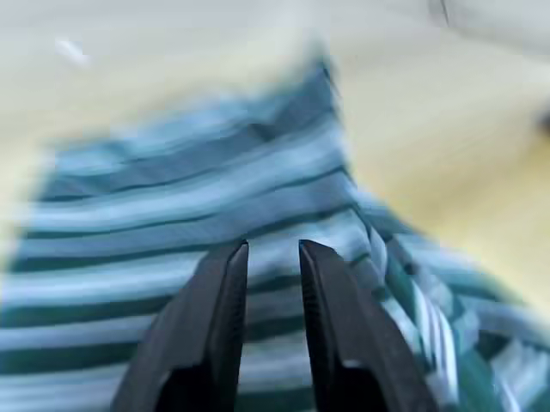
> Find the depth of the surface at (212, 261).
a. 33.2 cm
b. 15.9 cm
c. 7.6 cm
c
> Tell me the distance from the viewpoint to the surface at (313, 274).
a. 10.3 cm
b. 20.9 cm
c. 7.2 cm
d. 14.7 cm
c
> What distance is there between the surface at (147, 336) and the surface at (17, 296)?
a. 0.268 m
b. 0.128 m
b
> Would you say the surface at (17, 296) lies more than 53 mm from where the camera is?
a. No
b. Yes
b
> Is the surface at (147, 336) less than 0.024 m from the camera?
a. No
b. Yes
a
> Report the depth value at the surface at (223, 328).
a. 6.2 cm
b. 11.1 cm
a
